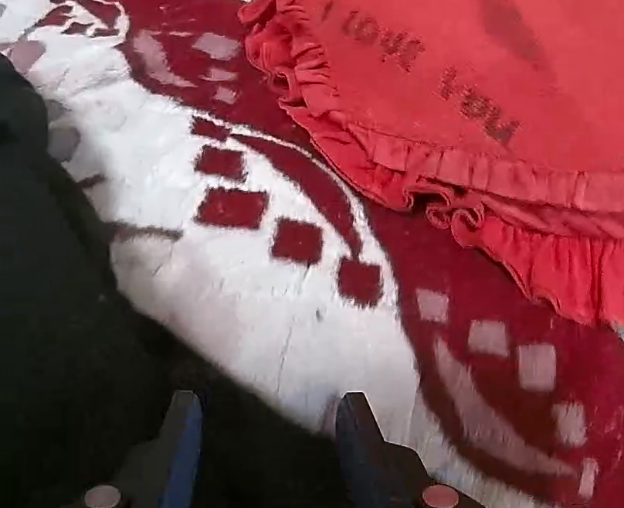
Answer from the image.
direct distance the red heart cushion at (548, 48)–the surface at (146, 375) ... 231 mm.
the red heart cushion at (548, 48) depth from viewpoint ... 202 mm.
the surface at (146, 375) compared to the surface at (506, 325), nearer ... The surface at (146, 375).
distant one of the surface at (202, 350), the surface at (145, 8) ... The surface at (145, 8).
the surface at (152, 155) distance from lens ... 222 mm.
